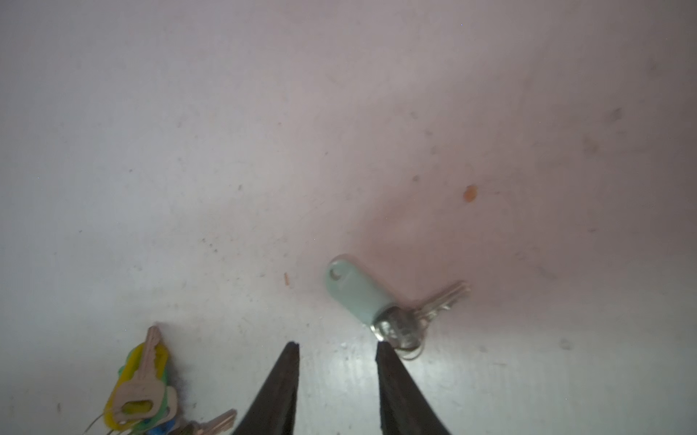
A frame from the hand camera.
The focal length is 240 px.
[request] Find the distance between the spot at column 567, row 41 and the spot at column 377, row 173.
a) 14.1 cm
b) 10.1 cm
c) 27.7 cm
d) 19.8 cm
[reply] b
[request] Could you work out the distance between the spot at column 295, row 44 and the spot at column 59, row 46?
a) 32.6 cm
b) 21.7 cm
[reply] b
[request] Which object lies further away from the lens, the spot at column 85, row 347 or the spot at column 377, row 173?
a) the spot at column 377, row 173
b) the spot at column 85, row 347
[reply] b
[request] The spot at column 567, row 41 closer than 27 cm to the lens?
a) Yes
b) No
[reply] a
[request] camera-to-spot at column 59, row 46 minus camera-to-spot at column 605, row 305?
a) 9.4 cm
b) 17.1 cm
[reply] a
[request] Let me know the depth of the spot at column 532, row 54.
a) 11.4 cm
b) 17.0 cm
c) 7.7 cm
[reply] a
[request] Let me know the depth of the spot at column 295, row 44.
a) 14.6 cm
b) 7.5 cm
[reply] a
